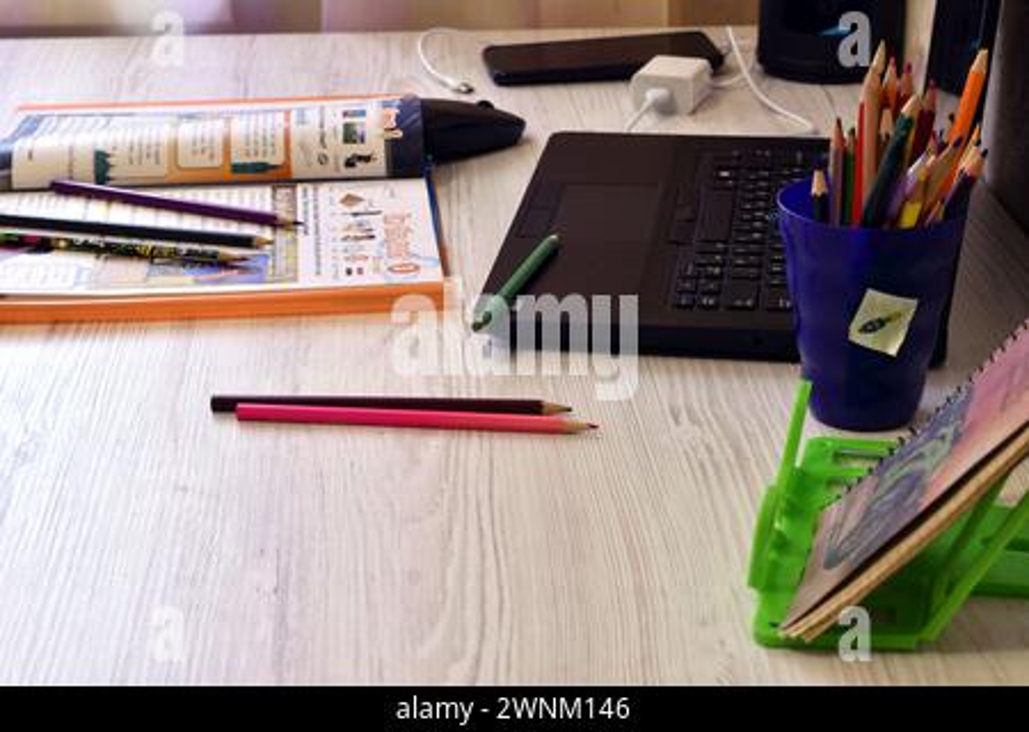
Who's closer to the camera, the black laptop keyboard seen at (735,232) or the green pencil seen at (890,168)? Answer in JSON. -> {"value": "green pencil"}
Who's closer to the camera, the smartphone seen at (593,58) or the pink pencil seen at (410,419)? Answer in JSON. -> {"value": "pink pencil"}
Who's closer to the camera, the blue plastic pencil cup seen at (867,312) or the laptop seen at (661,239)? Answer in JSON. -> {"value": "blue plastic pencil cup"}
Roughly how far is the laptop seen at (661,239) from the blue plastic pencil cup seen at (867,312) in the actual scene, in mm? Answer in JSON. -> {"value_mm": 207}
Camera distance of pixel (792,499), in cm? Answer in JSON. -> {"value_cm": 108.1}
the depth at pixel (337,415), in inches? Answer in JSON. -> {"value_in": 45.6}
